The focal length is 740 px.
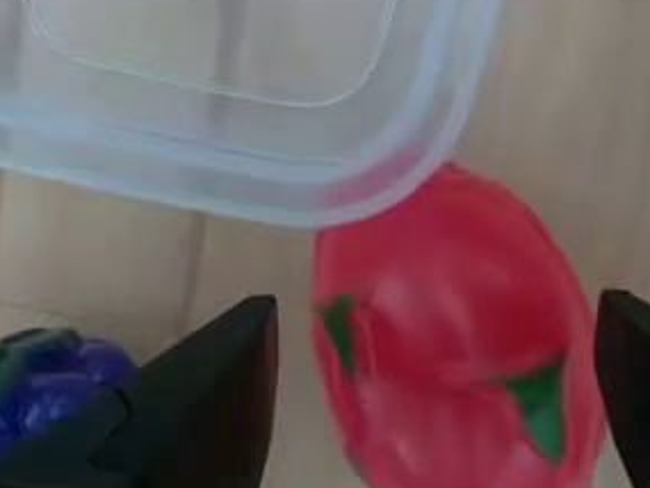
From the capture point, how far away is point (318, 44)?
15.5cm

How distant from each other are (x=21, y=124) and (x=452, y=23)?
0.321 ft

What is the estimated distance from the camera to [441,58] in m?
0.151

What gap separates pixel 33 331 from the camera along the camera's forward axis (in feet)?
0.497

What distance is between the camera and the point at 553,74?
14.7 cm

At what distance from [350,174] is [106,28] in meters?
0.063

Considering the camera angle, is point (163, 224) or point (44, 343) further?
point (163, 224)

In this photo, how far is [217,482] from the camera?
0.079m

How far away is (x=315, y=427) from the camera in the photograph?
0.161m

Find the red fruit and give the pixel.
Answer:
(457, 363)

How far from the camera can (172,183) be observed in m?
0.162

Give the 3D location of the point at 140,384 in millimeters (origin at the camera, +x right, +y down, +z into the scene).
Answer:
(-19, 14, 77)

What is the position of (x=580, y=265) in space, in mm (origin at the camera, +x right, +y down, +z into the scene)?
(53, 4, 149)

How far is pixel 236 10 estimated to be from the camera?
0.516ft

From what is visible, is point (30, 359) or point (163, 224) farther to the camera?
point (163, 224)

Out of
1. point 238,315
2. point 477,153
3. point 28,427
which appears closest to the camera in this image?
point 238,315

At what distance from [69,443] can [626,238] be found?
0.389ft
